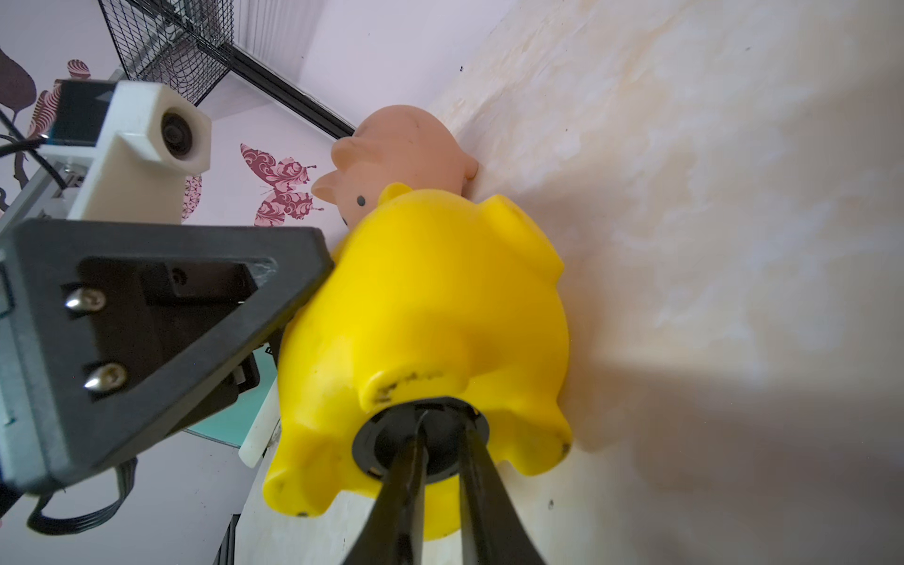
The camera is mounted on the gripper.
the peach piggy bank at 403,148 offset from fingertips (metres)	0.030 to the left / 0.059 up / 0.188 forward
